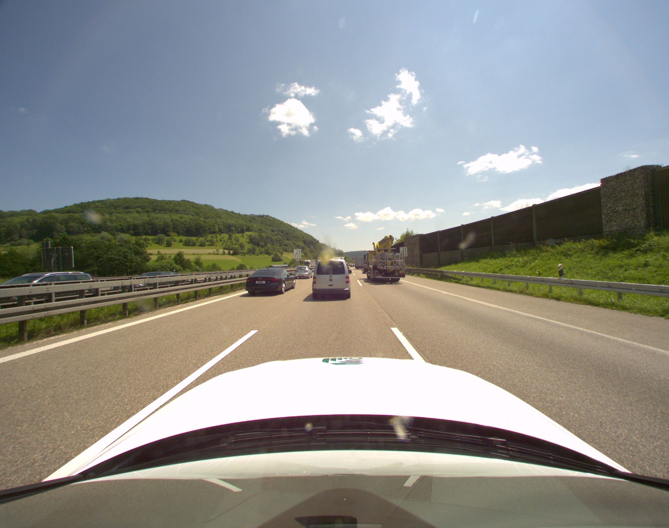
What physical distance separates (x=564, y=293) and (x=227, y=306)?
43.6ft

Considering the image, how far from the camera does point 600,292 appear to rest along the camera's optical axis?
355 inches

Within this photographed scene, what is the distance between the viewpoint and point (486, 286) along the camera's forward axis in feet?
48.6

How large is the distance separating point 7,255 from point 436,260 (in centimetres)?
12419

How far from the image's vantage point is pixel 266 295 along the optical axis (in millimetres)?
12988

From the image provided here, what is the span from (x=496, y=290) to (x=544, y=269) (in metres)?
4.83

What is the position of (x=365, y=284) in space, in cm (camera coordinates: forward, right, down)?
(1856, 198, 164)

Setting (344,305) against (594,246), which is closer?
(344,305)

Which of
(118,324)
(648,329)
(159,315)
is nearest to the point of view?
(648,329)

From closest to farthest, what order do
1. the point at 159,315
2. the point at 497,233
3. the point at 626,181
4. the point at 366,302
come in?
the point at 159,315 < the point at 366,302 < the point at 626,181 < the point at 497,233

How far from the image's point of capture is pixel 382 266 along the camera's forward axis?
18.9 metres

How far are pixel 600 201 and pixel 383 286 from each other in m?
13.6

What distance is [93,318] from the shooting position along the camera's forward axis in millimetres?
7395

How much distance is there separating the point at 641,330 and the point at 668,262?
26.0ft

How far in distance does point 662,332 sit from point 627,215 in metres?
12.4

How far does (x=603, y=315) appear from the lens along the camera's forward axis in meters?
6.86

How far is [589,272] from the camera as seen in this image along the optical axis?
40.6ft

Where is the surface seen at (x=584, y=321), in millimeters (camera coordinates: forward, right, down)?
(6241, 6118, 1444)

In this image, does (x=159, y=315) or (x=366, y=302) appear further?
(x=366, y=302)

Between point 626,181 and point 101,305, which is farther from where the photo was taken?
point 626,181

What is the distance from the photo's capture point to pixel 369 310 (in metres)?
8.22

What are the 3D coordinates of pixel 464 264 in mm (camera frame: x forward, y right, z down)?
(26300, 13149, 153)

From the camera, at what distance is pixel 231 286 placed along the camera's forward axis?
53.9 ft
